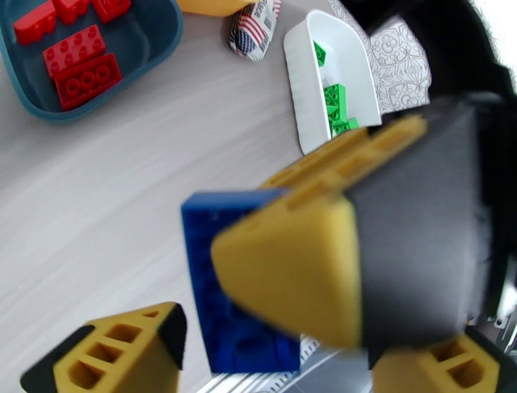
- If this photo were flipped left to right, which half would the part of the dark teal rectangular plastic tub located at (143, 48) appear in, left or right?
- Right
- A vertical line starts at the photo's centre and slides sideways. To reach a side edge without ever crossing the dark teal rectangular plastic tub located at (143, 48), which way should it slide, left or right?
- Right
